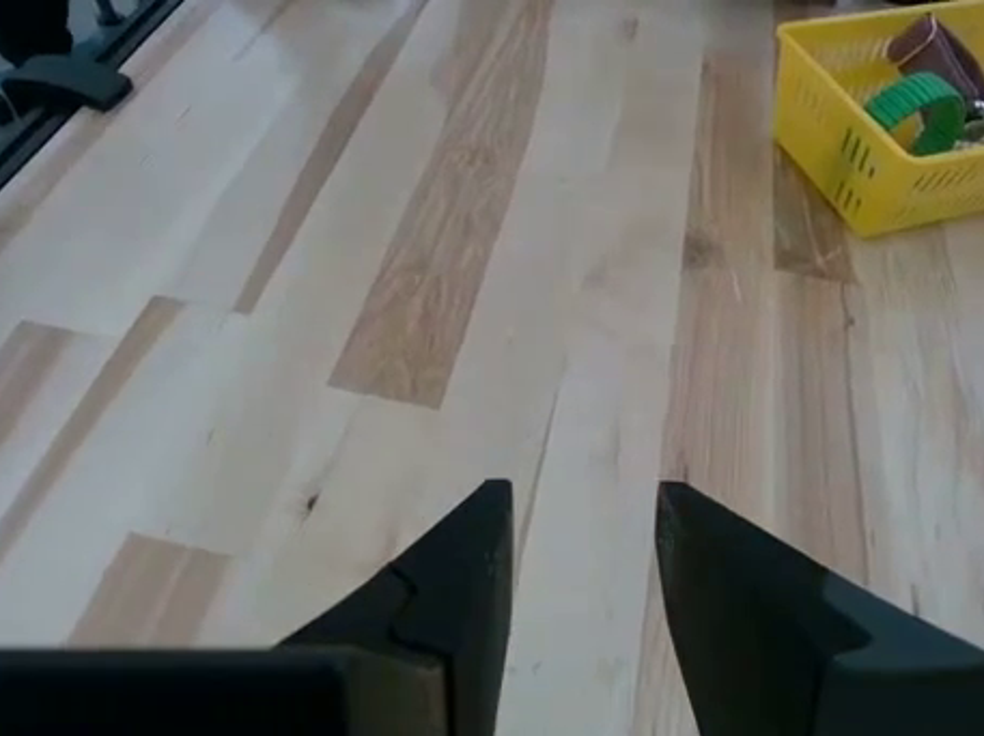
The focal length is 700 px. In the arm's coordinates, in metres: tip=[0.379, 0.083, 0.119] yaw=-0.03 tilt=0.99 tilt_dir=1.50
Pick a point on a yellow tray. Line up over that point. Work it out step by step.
Yellow tray: pixel (894, 190)
Going straight down, the gripper lands at: (523, 703)
Gap right in the image: about 0.162 m
Gap up in the image: about 0.208 m
Image right, in the arm's axes = (cos(yaw), sin(yaw)) = (cos(-0.03), sin(-0.03)) = (1.000, -0.030)
Image up, in the arm's axes = (-sin(yaw), cos(yaw)) = (0.030, 1.000)
Move = gap right * image right + gap up * image up = 0.162 * (1.000, -0.030) + 0.208 * (0.030, 1.000) = (0.168, 0.203) m
New position = tip + move = (0.379, 0.083) + (0.168, 0.203) = (0.547, 0.286) m
Length of the move = sqrt(0.168^2 + 0.203^2) = 0.264 m
Lined up already (within 0.02 m)? 0.264 >= 0.02, so no
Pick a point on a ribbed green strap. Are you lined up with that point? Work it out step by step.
Ribbed green strap: pixel (922, 93)
Going straight down, the gripper lands at: (523, 703)
Gap right in the image: about 0.170 m
Gap up in the image: about 0.238 m
Image right, in the arm's axes = (cos(yaw), sin(yaw)) = (cos(-0.03), sin(-0.03)) = (1.000, -0.030)
Image up, in the arm's axes = (-sin(yaw), cos(yaw)) = (0.030, 1.000)
Move = gap right * image right + gap up * image up = 0.170 * (1.000, -0.030) + 0.238 * (0.030, 1.000) = (0.177, 0.233) m
New position = tip + move = (0.379, 0.083) + (0.177, 0.233) = (0.556, 0.316) m
Length of the move = sqrt(0.177^2 + 0.233^2) = 0.293 m
Lined up (within 0.02 m)? 0.293 >= 0.02, so no
